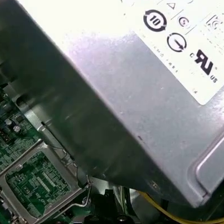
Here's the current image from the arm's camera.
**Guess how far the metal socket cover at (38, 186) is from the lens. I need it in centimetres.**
17.7

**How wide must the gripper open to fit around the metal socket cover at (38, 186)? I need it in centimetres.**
5.2

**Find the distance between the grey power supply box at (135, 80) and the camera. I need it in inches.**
2.1

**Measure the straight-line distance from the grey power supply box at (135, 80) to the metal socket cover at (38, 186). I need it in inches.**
5.9

